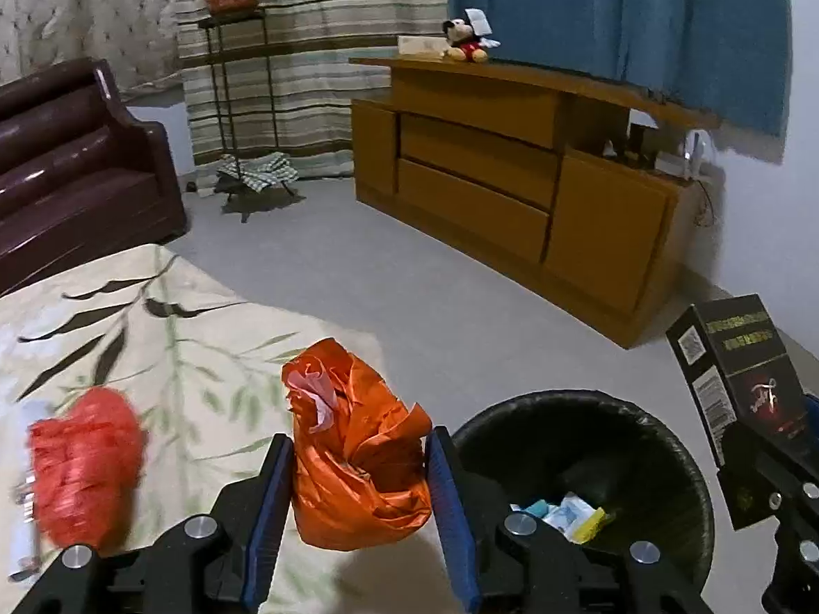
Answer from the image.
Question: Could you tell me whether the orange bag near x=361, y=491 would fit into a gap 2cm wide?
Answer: No

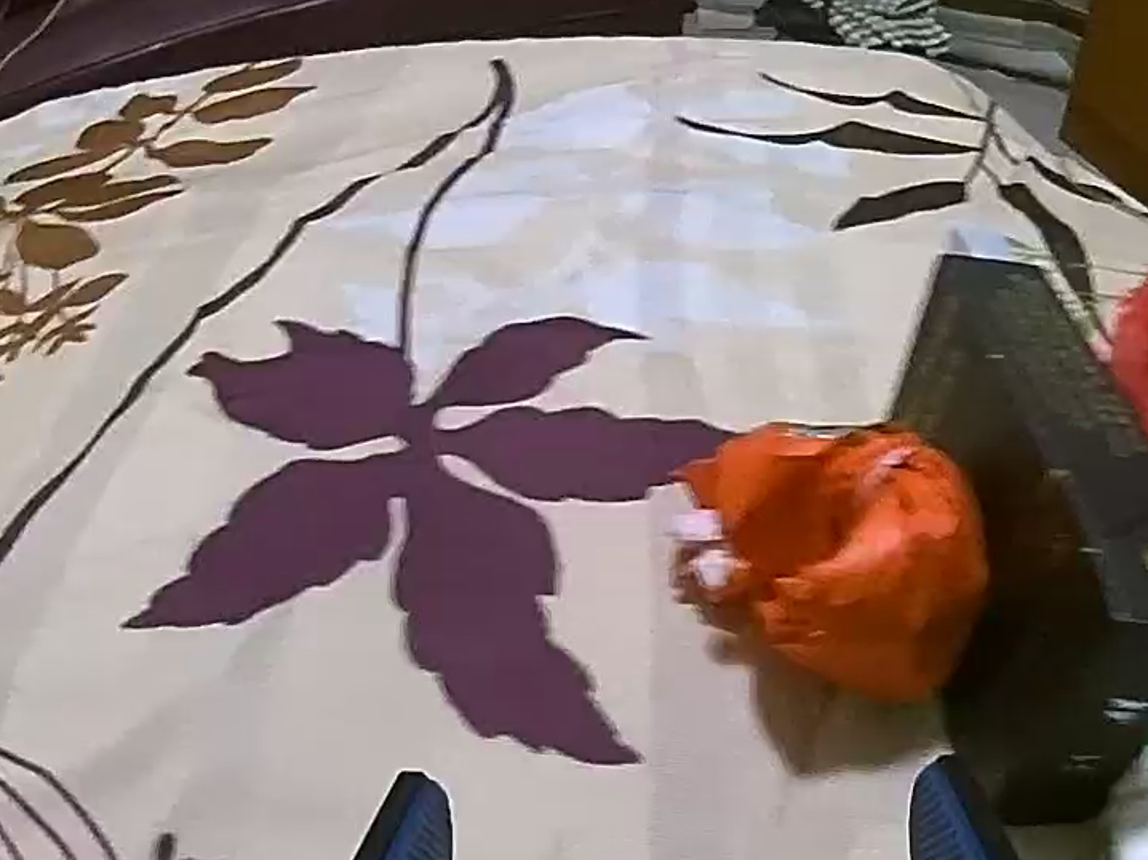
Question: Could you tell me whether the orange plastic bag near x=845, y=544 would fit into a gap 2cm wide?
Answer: No

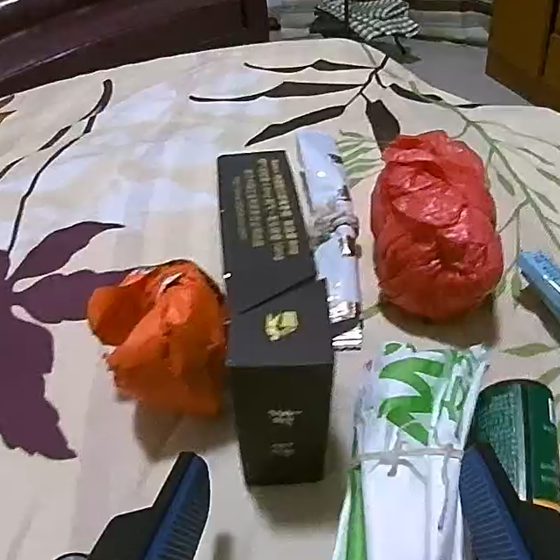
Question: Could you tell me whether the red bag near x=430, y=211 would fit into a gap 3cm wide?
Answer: No

